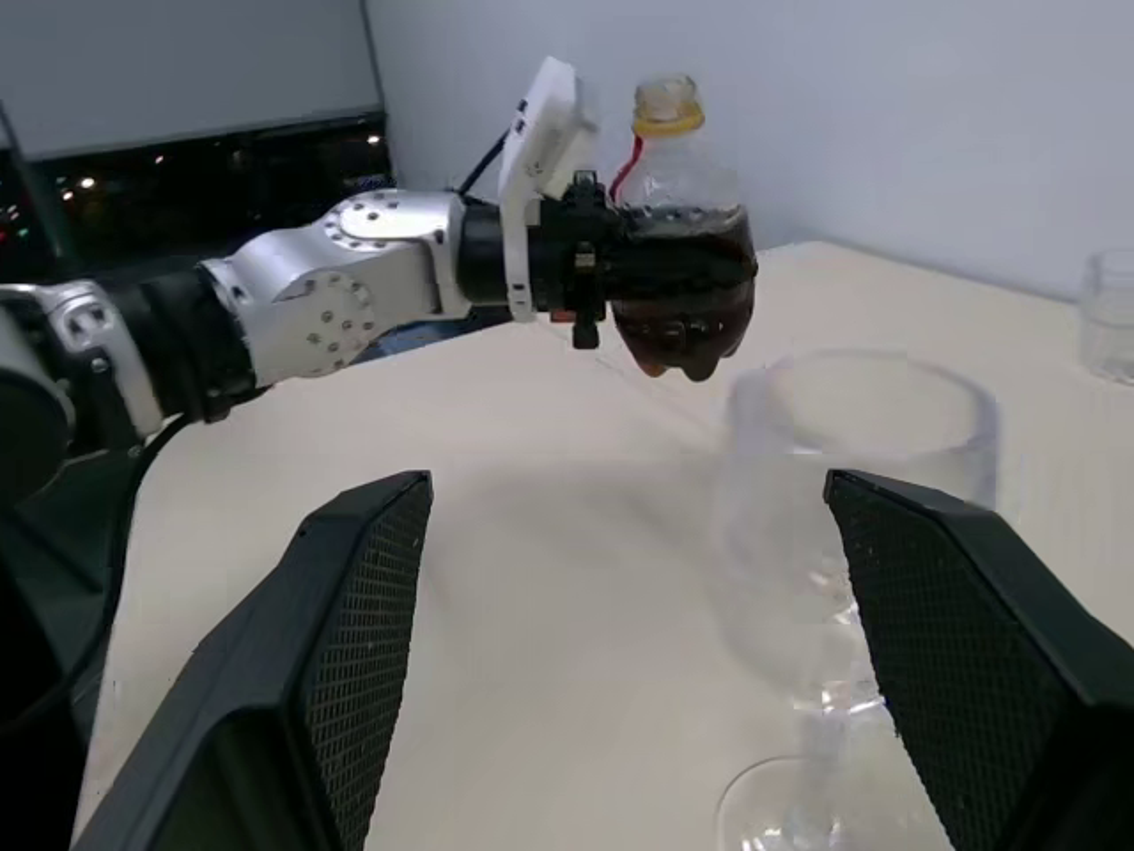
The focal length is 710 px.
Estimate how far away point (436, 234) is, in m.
0.338
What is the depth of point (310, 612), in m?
0.064
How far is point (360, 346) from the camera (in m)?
0.345
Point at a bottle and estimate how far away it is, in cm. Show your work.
Location: (675, 194)
Opposite edges: (635, 228), (748, 228)
Apparent size = 748 - 635 = 113 px
Physical size: about 5.3 cm
Distance = focal length * physical size / apparent size = 710 * 5.3 / 113 = 33.3 cm
